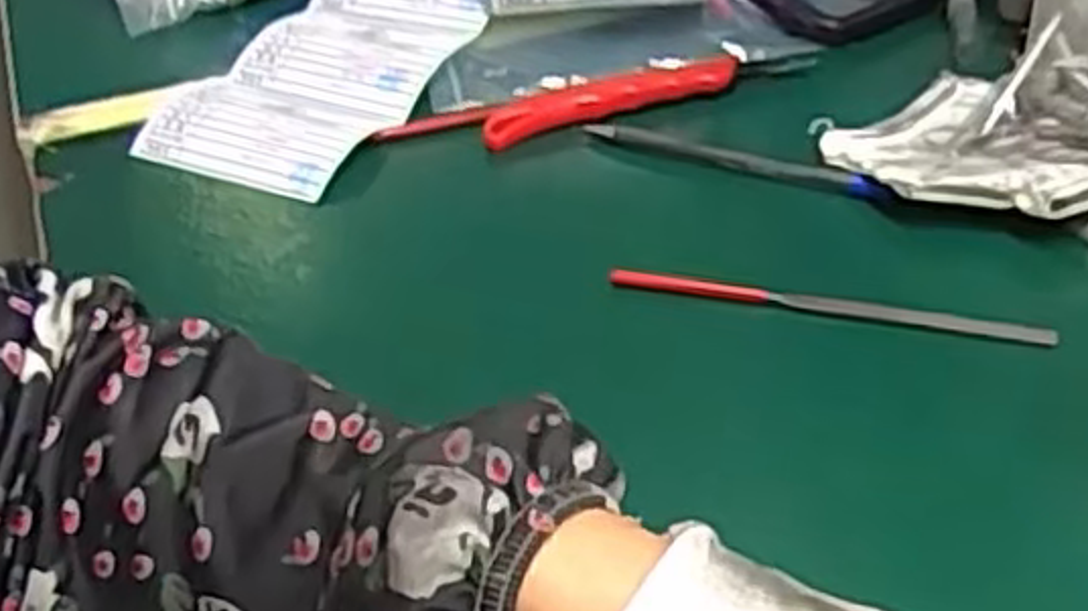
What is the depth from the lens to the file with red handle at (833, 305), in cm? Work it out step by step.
Edges: (606, 275), (1059, 341)
Real span across the line of sight ≈ 16.5 cm
Span in the image = √((1059 - 606)² + (341 - 275)²) = 458 px
Focal length ≈ 1290 px
Depth = focal length · real span / span in the image = 1290 · 16.5 / 458 = 46.5 cm
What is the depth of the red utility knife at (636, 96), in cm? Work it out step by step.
Edges: (481, 130), (743, 62)
Real span across the line of sight ≈ 11.9 cm
Span in the image = √((743 - 481)² + (130 - 62)²) = 271 px
Depth = focal length · real span / span in the image = 1290 · 11.9 / 271 = 56.6 cm
